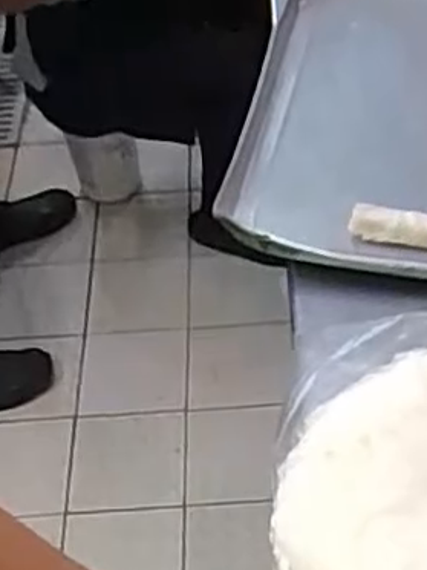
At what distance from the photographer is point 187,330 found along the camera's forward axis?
181.2 centimetres

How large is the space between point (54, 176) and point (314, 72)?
4.894 feet

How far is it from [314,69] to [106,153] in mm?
1171

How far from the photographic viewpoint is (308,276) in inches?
28.35

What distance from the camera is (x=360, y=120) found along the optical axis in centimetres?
88.4

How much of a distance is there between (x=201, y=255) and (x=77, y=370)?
0.36 metres

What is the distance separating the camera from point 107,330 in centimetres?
185.4

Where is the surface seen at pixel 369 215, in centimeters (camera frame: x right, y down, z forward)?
(12.3, -5.4, 73.5)

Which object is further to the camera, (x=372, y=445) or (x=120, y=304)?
(x=120, y=304)

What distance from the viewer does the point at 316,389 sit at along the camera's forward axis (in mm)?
637

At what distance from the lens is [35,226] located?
80.97 inches

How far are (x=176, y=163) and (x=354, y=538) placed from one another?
1.50 metres

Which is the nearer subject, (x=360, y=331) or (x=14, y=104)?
(x=360, y=331)

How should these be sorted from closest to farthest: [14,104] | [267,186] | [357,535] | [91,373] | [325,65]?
[357,535]
[267,186]
[325,65]
[91,373]
[14,104]

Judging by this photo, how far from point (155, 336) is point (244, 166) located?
1.05m

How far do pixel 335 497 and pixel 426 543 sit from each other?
64 millimetres

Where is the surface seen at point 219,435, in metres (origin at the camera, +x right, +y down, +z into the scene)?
(0.010, 0.267, 1.636)

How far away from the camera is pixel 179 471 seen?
162.5 centimetres

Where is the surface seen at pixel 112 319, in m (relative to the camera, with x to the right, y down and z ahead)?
(-0.200, 0.070, 1.876)

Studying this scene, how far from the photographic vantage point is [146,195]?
2.07m

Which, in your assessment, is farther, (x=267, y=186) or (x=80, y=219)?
(x=80, y=219)

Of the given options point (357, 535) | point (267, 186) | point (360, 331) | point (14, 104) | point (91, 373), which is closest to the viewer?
point (357, 535)

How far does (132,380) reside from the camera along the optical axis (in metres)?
1.74
